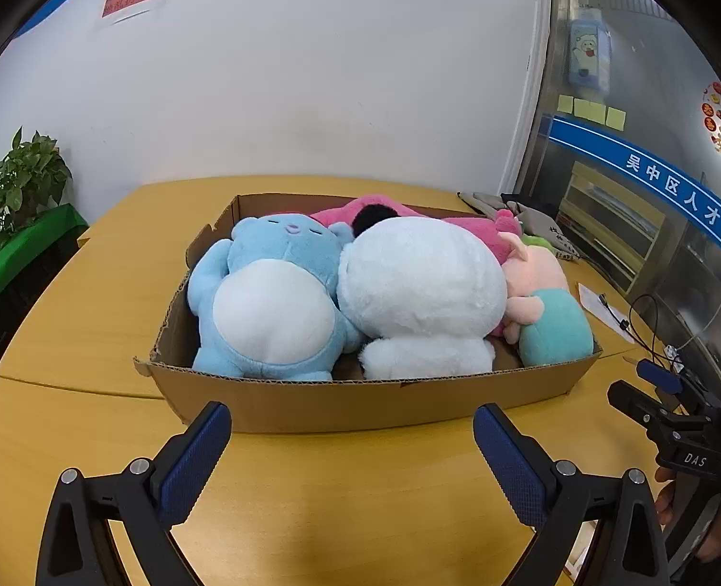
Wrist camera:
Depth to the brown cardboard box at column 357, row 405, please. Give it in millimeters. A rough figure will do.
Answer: approximately 197 mm
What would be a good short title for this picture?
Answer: Plush Toys Awaiting the Gripper
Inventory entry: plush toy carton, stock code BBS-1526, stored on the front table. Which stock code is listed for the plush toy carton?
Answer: The plush toy carton's stock code is BBS-1526.
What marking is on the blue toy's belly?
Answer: A large white oval patch
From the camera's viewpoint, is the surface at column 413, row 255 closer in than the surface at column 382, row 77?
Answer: yes
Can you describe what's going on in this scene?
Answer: A shallow cardboard box full of plush toys in blue, white, pink and teal sits on a yellowish wooden table. Two black gripper jaws with dark blue pads reach in from the bottom of the view, and a hand holds another black device at the right. Behind the table are a white wall, a leafy plant and a glass partition with a blue sign.
